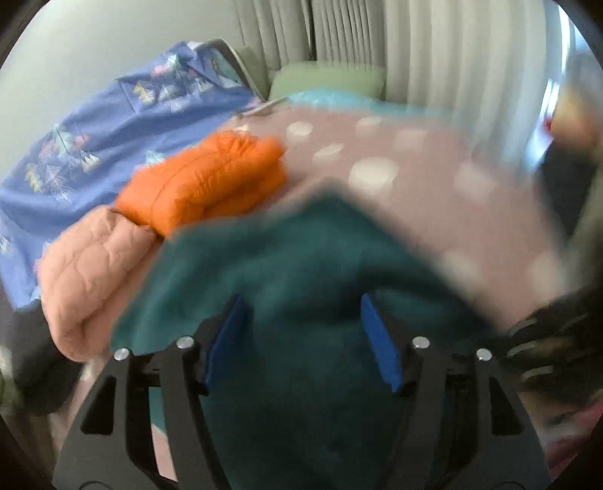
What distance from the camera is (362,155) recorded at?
0.439 m

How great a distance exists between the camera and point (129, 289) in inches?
8.72

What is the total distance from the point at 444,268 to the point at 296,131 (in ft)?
1.767

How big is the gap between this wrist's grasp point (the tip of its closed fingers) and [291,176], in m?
0.332

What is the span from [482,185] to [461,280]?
23.6 centimetres

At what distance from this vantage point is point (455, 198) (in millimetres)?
303

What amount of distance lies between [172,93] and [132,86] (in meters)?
0.202

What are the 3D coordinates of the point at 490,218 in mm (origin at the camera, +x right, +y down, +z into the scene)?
(299, -32, 270)

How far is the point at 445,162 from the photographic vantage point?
14.82 inches

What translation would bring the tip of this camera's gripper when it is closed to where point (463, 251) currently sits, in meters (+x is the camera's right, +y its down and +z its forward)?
(0.210, -0.018, 0.112)

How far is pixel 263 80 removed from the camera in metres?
1.077

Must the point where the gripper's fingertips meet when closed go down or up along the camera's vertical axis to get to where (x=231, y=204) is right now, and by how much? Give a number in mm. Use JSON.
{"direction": "up", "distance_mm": 80}

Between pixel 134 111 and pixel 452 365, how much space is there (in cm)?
108.5

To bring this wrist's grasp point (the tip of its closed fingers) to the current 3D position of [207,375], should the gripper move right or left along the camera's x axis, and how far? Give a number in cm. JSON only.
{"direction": "left", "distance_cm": 3.2}

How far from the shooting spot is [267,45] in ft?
3.342

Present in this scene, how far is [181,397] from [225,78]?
1197mm

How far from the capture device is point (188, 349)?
6.8 cm

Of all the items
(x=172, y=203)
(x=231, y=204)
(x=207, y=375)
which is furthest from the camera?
(x=231, y=204)

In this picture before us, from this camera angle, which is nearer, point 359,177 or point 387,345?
point 387,345

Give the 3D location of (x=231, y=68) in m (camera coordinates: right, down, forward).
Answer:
(-0.349, -0.852, 0.877)

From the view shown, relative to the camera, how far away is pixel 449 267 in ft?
0.769

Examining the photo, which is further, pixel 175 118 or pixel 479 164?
pixel 175 118

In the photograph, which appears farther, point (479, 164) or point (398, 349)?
point (479, 164)

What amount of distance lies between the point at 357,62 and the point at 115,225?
1118 mm

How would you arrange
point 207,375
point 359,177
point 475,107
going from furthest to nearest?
1. point 475,107
2. point 359,177
3. point 207,375

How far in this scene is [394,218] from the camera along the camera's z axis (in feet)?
0.957

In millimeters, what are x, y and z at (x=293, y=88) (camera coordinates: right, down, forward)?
(-38, -712, 919)
